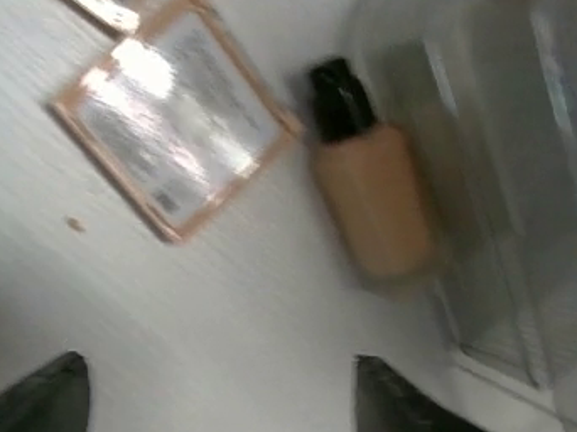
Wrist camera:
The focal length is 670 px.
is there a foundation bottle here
yes
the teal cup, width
not visible
